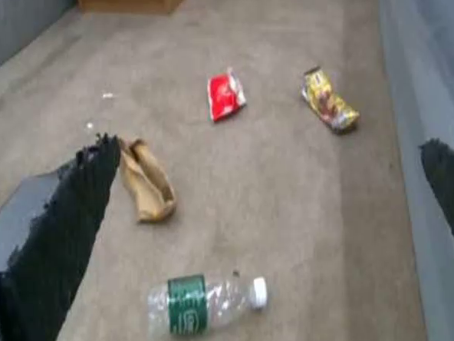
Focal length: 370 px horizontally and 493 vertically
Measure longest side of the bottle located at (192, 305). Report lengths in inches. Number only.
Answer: 7.0
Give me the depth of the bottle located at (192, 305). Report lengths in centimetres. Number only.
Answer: 53.5
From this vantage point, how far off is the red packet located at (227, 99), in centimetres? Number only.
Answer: 98.0
